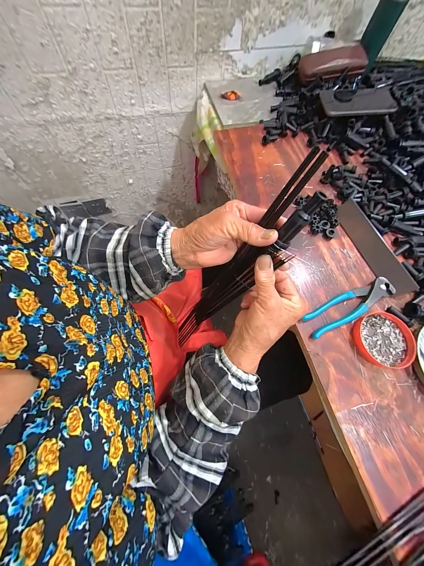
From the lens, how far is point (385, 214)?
39.4cm

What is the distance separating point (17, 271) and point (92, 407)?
0.128 m

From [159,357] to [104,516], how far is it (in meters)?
0.206

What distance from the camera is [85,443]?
0.505 ft

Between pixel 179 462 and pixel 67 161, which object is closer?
pixel 179 462

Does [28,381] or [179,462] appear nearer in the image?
[28,381]

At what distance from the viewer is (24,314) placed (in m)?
0.151

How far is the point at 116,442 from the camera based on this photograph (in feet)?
0.582

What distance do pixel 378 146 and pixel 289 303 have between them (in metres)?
0.499

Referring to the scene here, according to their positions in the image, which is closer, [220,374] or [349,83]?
[220,374]

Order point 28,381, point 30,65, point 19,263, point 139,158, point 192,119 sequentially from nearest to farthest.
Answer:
point 28,381 → point 19,263 → point 30,65 → point 192,119 → point 139,158

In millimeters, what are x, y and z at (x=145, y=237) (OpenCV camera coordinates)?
(-82, -56, 251)

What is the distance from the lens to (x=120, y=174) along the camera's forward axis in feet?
2.534

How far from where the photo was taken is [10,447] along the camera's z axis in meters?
0.106

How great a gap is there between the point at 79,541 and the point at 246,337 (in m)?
0.196

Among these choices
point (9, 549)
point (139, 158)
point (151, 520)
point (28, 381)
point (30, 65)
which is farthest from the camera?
point (139, 158)

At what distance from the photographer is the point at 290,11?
1.675ft

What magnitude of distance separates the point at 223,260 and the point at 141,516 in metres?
0.269

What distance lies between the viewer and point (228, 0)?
1.516ft

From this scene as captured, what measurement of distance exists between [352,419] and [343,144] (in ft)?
1.767

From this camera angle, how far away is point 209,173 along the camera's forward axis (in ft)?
2.615

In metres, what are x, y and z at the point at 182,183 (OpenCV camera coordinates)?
(-0.130, -0.433, 0.887)

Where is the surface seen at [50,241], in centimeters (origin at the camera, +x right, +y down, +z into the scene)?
(-19.1, -4.9, 24.0)
